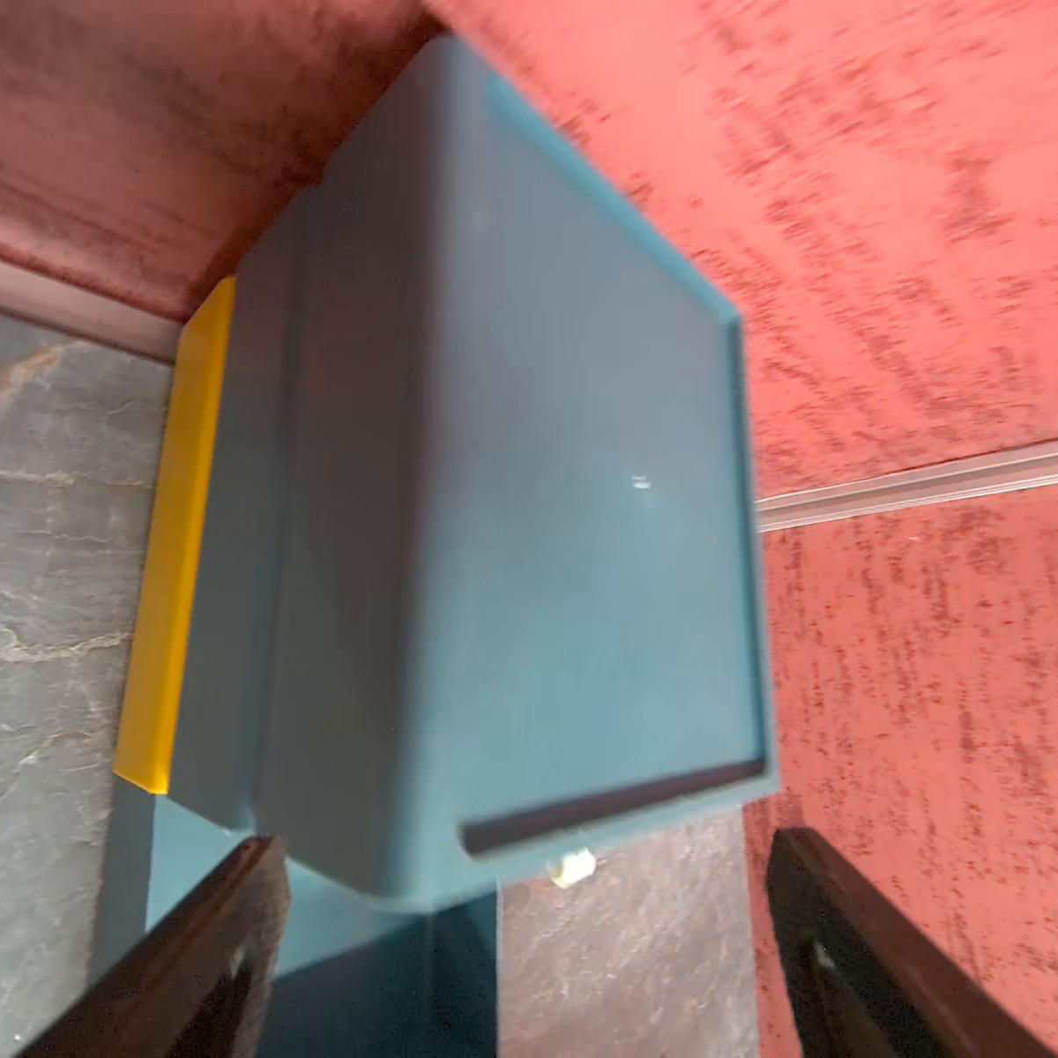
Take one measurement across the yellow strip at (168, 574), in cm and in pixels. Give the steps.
Physical size: about 19.7 cm
Endpoints: (139, 786), (206, 298)
Size in the image = sqrt((206 - 139)^2 + (786 - 298)^2) = 493 px
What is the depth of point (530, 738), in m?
0.15
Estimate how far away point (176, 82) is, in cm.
19.8
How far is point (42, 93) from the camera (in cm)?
20.1
